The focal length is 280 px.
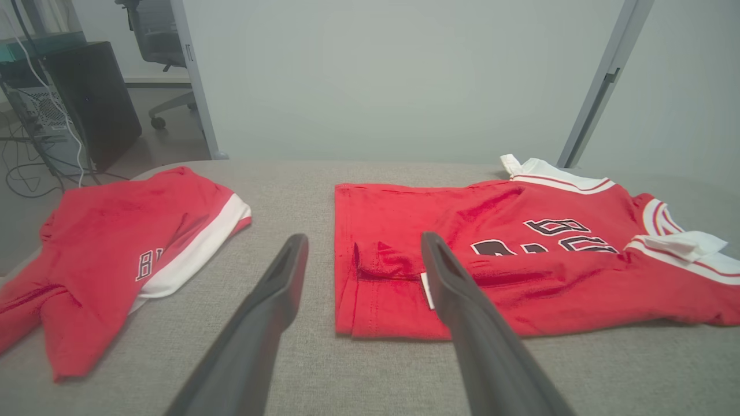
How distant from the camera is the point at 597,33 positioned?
2.073 ft

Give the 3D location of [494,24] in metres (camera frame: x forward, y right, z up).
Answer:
(0.622, 0.275, 0.442)

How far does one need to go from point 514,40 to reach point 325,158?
0.55 m

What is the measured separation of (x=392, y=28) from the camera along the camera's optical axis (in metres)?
0.63

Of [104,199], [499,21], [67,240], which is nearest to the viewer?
[67,240]

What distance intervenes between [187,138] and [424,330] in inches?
71.88

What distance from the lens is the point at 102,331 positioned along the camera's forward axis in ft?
0.64

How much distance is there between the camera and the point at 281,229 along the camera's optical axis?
1.012 feet

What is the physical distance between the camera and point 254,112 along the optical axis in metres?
0.74

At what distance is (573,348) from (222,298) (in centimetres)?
28.5

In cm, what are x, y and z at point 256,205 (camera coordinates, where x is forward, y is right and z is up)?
(34.5, -14.0, 1.8)

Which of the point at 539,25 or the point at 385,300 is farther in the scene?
the point at 539,25

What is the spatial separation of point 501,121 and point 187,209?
755 millimetres

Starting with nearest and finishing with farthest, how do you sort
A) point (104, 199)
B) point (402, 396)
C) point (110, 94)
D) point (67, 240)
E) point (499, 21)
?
point (402, 396), point (67, 240), point (104, 199), point (499, 21), point (110, 94)

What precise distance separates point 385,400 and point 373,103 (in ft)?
2.24

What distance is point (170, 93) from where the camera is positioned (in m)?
2.18

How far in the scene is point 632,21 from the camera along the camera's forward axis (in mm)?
615

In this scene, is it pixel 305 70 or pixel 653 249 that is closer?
pixel 653 249

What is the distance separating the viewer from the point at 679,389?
0.19 m

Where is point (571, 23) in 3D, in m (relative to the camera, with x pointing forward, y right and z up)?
(0.620, 0.456, 0.449)

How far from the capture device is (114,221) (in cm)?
27.2

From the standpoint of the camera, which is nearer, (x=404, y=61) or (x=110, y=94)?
(x=404, y=61)

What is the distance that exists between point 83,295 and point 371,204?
274 millimetres
